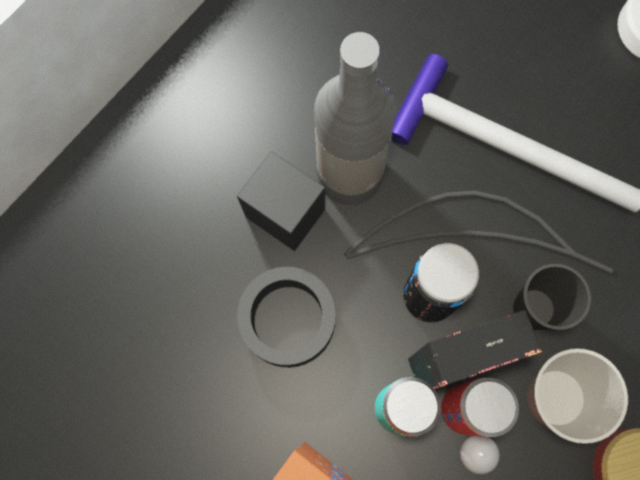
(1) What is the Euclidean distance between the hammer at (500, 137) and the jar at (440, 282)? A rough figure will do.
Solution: Approximately 240 mm.
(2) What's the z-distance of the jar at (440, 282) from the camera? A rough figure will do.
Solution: Its depth is about 700 mm.
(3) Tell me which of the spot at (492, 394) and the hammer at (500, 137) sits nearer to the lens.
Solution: Closer: the spot at (492, 394)
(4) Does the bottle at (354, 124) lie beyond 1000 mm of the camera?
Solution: No
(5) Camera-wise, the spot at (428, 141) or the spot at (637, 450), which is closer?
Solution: That's the spot at (637, 450).
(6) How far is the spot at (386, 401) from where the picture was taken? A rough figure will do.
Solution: About 682 mm from the camera.
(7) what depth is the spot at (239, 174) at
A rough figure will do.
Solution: It's 875 mm away.
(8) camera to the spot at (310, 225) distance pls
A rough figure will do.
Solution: I'd estimate 840 mm.
